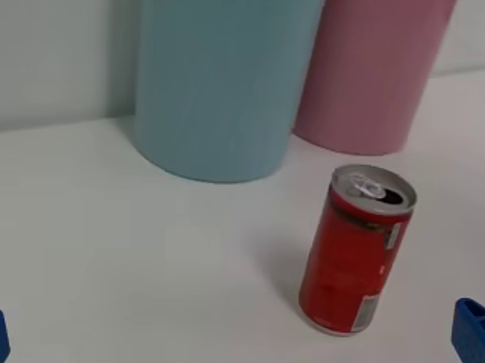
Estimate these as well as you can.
How wide is the can from the gripper's point of view?
Answer:
Roughly 4.8 cm
How big is the can along its longest side?
Answer:
Roughly 11.2 cm
depth from camera for the can
Answer:
Roughly 35.6 cm
